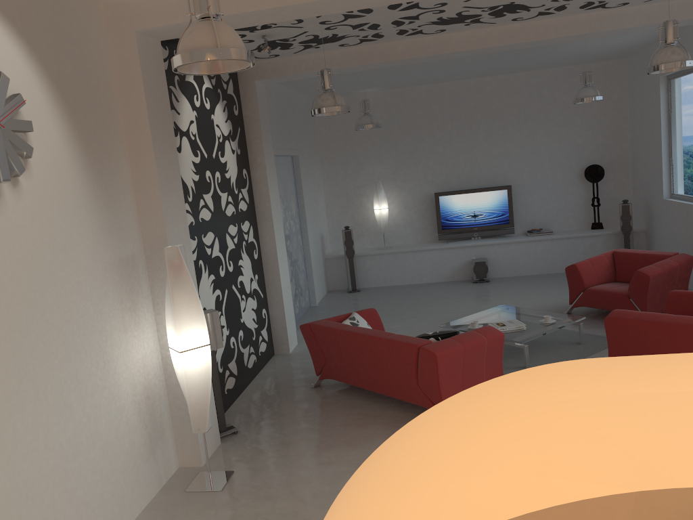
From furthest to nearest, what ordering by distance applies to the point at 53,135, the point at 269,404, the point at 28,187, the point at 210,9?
the point at 269,404 > the point at 53,135 > the point at 28,187 > the point at 210,9

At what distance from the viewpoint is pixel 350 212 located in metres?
11.4

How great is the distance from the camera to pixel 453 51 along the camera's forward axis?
6.57 metres

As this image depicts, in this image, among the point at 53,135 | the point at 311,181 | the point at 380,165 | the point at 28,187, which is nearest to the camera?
the point at 28,187

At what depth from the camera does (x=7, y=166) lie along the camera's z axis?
306 centimetres

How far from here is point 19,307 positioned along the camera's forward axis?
3161mm

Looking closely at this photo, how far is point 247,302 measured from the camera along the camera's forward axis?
6651 millimetres

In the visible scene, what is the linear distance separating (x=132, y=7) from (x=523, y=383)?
4062 millimetres

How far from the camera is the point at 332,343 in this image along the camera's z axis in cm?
565

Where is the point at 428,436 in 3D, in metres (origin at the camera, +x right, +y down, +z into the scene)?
(0.16, 0.35, 1.18)

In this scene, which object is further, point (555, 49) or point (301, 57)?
point (555, 49)

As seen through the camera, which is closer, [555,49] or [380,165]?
[555,49]

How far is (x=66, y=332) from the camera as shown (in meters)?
3.52

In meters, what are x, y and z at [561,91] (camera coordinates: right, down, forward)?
(3.74, -2.94, 10.46)

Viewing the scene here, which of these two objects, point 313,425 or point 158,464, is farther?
point 313,425

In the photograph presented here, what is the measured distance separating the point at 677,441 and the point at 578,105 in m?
10.6

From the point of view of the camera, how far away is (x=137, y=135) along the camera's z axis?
171 inches

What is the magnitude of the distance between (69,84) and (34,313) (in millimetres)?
1471

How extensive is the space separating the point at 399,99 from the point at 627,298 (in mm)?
5658

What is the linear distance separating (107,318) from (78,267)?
1.43 ft

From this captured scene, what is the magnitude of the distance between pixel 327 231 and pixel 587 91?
523 cm

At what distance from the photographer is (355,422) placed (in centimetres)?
523

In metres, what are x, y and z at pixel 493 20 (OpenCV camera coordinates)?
(1.50, -2.45, 6.14)
